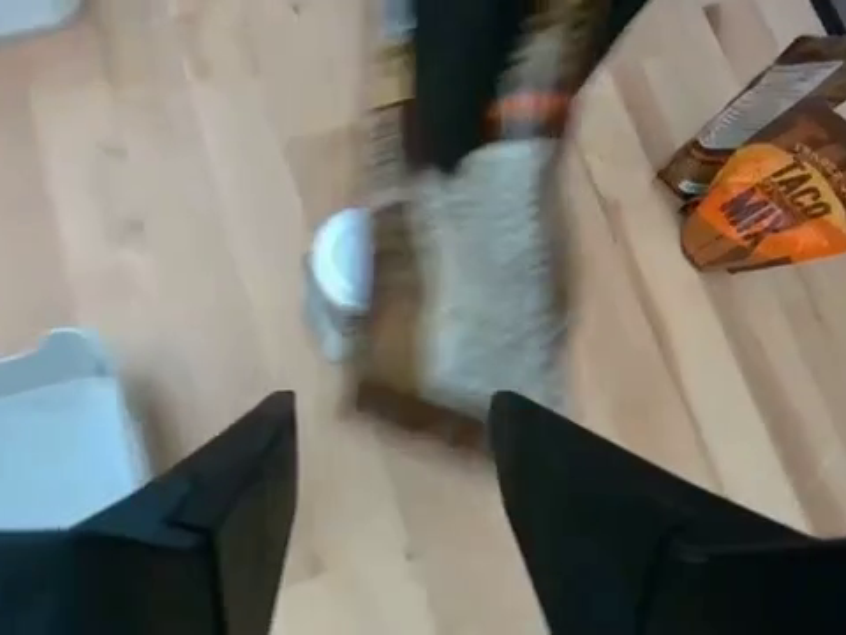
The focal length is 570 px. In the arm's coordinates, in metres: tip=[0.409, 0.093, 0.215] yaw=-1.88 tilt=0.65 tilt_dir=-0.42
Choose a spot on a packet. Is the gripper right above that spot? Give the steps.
Packet: pixel (802, 203)
Going straight down, the gripper lands at: (334, 472)
Error right in the picture ≈ 0.247 m
Error up in the picture ≈ 0.134 m
Picture right, in the arm's axes = (cos(yaw), sin(yaw)) = (cos(-1.88), sin(-1.88)) = (-0.304, -0.953)
Picture up, in the arm's axes = (-sin(yaw), cos(yaw)) = (0.953, -0.304)
Move = error right × picture right + error up × picture up = 0.247 × (-0.304, -0.953) + 0.134 × (0.953, -0.304) = (0.053, -0.276) m
New position = tip + move = (0.409, 0.093) + (0.053, -0.276) = (0.462, -0.183) m
Distance to move = √(0.053² + (-0.276)²) = 0.281 m
Lined up (within 0.02 m)? 0.281 ≥ 0.02, so no
